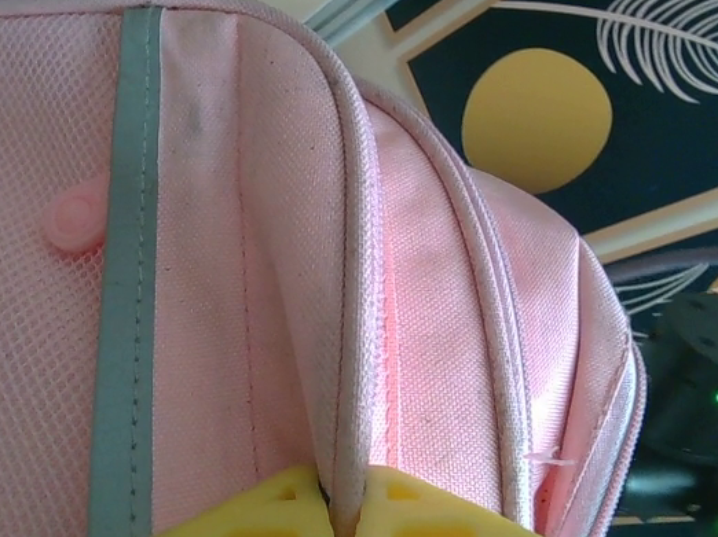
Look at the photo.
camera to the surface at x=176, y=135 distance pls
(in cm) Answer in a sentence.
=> The camera sees the surface at x=176, y=135 at a depth of 12.4 cm.
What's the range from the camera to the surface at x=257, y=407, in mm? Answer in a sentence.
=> Along the camera's viewing axis, the surface at x=257, y=407 is 106 mm out.
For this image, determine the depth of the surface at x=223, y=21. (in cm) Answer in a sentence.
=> The depth of the surface at x=223, y=21 is 13.0 cm.
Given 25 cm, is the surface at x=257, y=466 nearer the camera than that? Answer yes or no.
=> yes
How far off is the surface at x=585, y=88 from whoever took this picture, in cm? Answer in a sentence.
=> From where the picture was taken, the surface at x=585, y=88 is about 66.7 cm away.
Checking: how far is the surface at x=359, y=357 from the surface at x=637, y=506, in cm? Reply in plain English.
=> Straight-line distance, the surface at x=359, y=357 to the surface at x=637, y=506: 25.5 cm.
